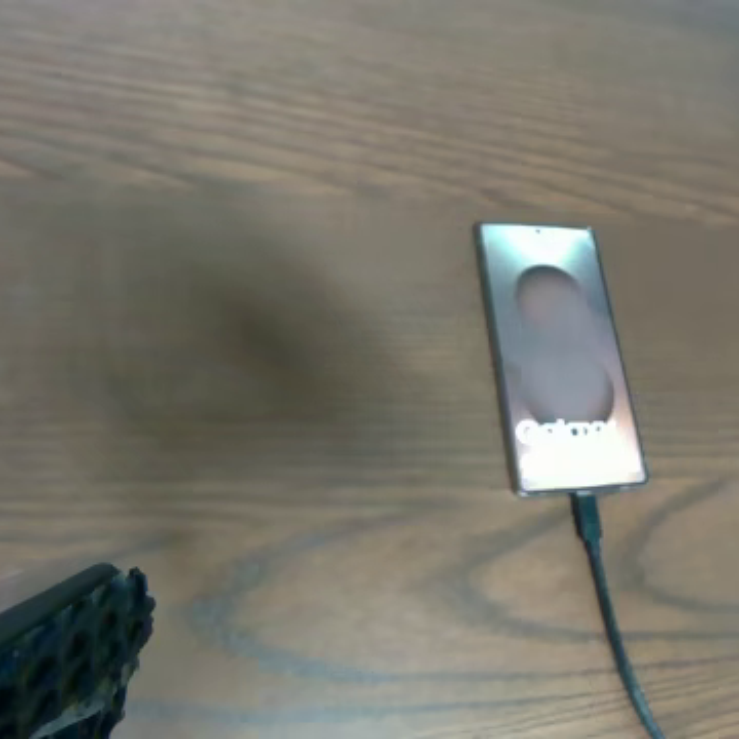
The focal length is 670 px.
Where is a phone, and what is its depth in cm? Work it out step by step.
Location: (563, 386)
Edges: (535, 227), (582, 492)
Span in pixels = √((582 - 535)² + (492 - 227)²) = 269 px
Real span ≈ 15.9 cm
Distance = focal length · real span / span in pixels = 670 · 15.9 / 269 = 39.6 cm
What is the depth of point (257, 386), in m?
0.32
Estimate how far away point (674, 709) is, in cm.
32.7
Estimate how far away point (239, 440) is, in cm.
30.8
